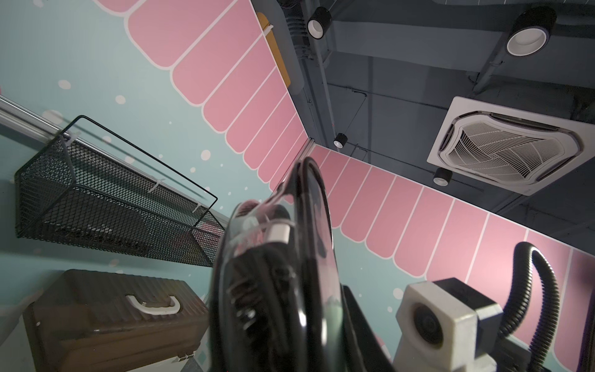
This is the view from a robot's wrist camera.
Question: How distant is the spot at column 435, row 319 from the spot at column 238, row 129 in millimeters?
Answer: 675 mm

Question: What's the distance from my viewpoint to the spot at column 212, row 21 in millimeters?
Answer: 504 mm

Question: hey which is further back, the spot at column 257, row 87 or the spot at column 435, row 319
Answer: the spot at column 257, row 87

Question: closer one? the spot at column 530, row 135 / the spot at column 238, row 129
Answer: the spot at column 238, row 129

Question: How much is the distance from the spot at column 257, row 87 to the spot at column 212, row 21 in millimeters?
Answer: 213 mm

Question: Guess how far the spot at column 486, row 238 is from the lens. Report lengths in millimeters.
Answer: 679 mm

